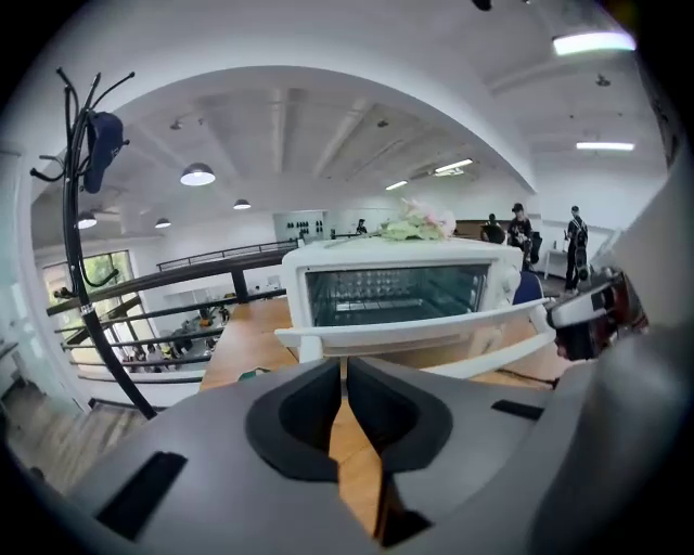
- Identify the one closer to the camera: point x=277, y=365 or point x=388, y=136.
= point x=277, y=365
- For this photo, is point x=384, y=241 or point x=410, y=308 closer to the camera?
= point x=384, y=241
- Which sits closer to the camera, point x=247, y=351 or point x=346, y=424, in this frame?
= point x=346, y=424
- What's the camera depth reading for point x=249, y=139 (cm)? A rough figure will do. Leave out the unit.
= 299
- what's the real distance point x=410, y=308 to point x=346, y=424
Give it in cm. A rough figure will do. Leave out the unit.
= 33
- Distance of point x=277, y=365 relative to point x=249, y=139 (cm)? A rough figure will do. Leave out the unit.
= 502
